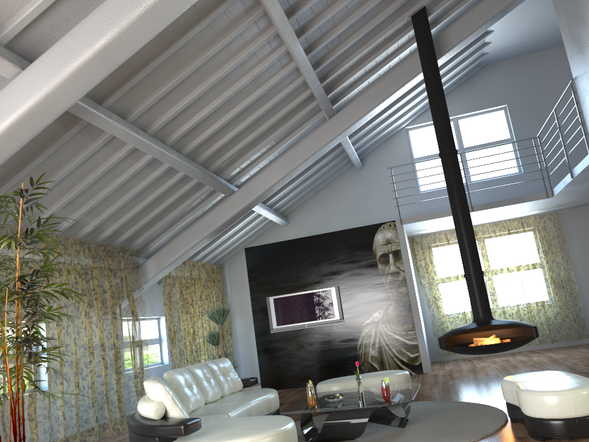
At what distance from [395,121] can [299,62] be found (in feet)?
15.6

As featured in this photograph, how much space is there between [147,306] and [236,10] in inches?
248

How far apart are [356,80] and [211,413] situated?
213 inches

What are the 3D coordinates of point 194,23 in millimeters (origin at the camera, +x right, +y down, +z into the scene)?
(-961, -1902, 4910)

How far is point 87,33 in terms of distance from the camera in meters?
3.80

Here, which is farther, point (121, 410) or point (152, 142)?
point (121, 410)

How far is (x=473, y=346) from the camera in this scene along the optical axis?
19.8ft

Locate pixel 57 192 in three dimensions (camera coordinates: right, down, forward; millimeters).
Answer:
(-2745, -329, 5901)

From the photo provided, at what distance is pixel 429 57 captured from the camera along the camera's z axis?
7007 millimetres

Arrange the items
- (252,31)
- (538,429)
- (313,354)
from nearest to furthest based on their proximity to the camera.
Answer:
1. (538,429)
2. (252,31)
3. (313,354)

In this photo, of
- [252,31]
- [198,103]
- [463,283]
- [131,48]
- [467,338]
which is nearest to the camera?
[131,48]

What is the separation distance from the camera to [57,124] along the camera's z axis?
5.00 metres

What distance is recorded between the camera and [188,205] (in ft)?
26.3

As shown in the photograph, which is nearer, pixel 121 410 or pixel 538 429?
pixel 538 429

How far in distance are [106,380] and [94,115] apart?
10348 millimetres

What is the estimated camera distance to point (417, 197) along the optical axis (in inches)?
415

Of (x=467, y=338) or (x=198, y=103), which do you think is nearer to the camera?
(x=198, y=103)

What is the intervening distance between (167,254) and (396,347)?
4097 mm

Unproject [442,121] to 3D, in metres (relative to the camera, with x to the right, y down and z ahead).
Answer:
(1.98, -1.33, 6.81)

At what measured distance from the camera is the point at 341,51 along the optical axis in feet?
22.4

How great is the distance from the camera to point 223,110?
21.3 feet

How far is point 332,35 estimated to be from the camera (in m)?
6.39

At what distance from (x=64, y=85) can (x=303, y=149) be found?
14.5 ft
